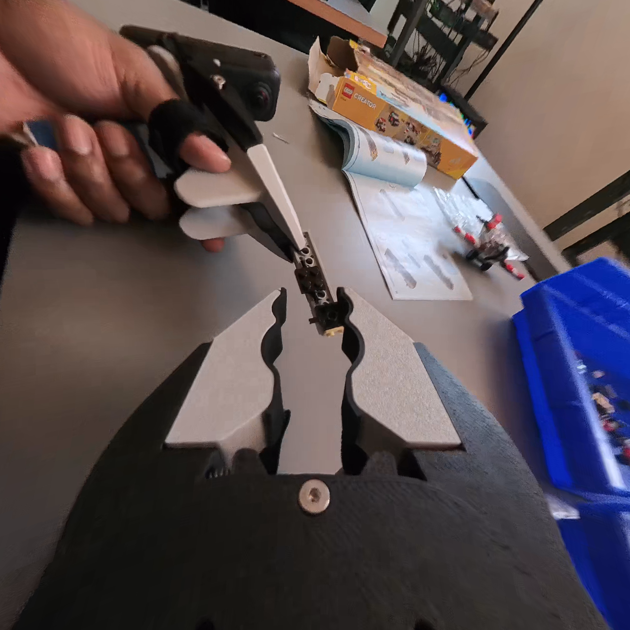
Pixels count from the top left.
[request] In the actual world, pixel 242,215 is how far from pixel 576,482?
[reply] approx. 12.7 in
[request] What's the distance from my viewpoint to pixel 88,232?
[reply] approx. 7.0 in
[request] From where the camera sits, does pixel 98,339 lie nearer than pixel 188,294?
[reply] yes
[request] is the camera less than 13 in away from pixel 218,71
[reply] yes
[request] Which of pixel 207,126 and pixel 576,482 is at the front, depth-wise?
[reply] pixel 207,126
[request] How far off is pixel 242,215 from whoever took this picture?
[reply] approx. 7.4 in
